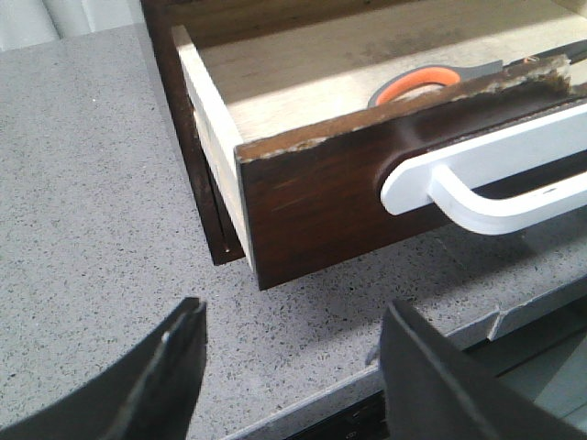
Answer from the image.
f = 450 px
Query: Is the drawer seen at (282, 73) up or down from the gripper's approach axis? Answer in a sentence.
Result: In the end effector's frame, pointing straight at the drawer seen at (282, 73) requires the gripper to move up.
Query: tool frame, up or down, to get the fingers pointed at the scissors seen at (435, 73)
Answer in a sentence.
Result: For pointing at the scissors seen at (435, 73), the required vertical shift in gripper coordinates is up.
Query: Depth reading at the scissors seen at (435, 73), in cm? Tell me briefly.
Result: 31.0 centimeters or so.
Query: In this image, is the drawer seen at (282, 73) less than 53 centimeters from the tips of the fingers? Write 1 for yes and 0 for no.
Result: 1
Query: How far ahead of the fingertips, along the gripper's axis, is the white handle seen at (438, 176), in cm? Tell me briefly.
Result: Around 8.2 centimeters forward.
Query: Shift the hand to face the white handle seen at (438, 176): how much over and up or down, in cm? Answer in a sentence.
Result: Correction is 6.2 centimeters to the right and 1.6 centimeters up.
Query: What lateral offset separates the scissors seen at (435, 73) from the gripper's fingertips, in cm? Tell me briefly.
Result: 10.0 centimeters to the right, approximately.
